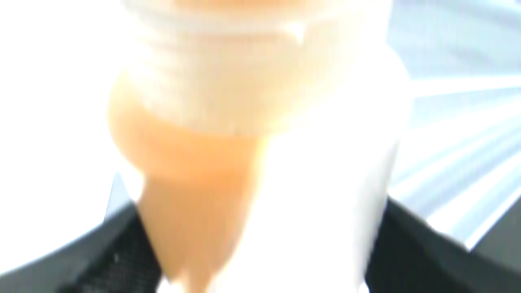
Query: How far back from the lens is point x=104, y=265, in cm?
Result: 7.4cm
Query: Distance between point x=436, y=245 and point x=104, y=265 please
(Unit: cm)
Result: 7.1cm
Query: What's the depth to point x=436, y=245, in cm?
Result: 8.2cm
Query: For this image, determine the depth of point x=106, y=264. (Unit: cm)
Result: 7.6cm
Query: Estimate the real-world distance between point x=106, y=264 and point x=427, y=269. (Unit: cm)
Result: 6.6cm
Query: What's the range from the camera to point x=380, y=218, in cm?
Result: 10.1cm
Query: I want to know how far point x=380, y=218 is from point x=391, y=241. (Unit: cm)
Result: 0.8cm
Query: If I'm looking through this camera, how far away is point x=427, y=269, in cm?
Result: 7.5cm
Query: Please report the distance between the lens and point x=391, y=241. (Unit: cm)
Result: 9.5cm
